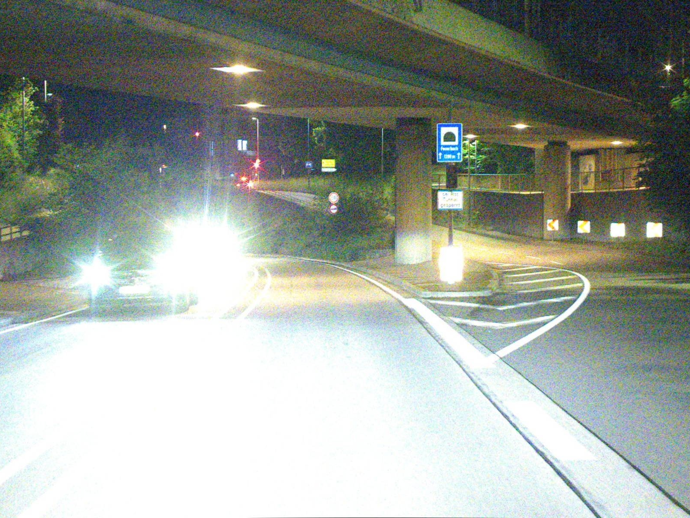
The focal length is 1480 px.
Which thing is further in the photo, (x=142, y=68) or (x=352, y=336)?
(x=142, y=68)

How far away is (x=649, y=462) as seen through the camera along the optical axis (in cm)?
949

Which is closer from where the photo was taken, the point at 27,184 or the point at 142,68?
the point at 142,68

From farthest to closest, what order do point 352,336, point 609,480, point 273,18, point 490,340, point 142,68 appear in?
point 142,68
point 273,18
point 352,336
point 490,340
point 609,480

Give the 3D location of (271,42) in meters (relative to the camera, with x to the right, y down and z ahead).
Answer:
(-1.58, -4.59, 31.56)

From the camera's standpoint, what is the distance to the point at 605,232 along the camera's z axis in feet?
230

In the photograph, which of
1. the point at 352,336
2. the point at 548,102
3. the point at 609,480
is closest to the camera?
the point at 609,480

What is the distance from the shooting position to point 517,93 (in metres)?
50.7

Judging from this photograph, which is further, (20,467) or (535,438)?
(535,438)

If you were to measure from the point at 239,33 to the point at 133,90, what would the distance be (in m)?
13.0

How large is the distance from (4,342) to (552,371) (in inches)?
341

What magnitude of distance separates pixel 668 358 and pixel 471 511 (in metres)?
9.16

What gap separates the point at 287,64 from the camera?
33.5 m

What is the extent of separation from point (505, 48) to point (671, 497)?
3436 cm

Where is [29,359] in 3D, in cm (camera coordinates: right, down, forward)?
(-374, 118, 1756)

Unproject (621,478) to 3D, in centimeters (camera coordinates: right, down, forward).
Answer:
(166, 131, 886)

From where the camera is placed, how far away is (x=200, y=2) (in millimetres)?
27849

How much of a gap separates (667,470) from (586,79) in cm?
4260

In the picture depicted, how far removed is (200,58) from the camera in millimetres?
32386

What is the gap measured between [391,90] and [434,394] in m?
28.0

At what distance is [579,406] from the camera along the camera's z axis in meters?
12.3

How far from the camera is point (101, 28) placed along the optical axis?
2688 centimetres

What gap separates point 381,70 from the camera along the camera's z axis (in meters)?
38.3
